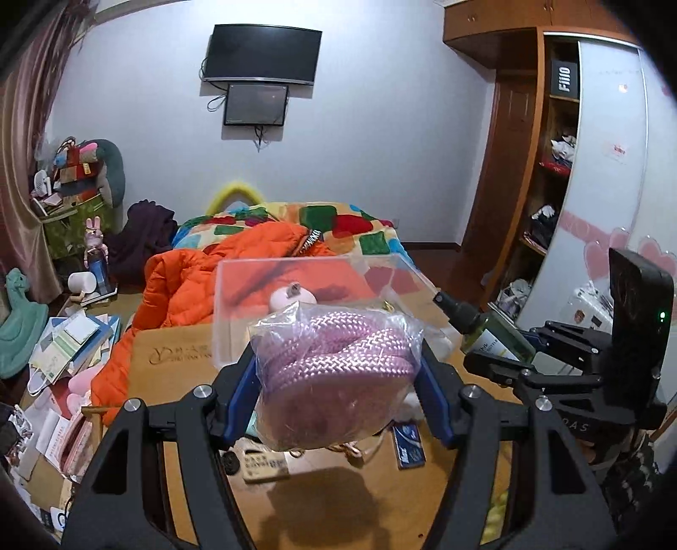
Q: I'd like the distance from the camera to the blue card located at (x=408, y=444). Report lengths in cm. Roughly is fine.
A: Approximately 20 cm.
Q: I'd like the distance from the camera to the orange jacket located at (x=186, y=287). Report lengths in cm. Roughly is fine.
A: Approximately 39 cm.
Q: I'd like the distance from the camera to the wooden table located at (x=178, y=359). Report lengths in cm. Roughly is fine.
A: Approximately 24 cm.
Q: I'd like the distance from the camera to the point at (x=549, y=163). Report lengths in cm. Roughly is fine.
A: Approximately 103 cm.
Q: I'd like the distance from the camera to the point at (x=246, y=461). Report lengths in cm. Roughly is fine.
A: Approximately 16 cm.
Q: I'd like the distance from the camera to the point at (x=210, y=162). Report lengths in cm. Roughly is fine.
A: Approximately 148 cm.
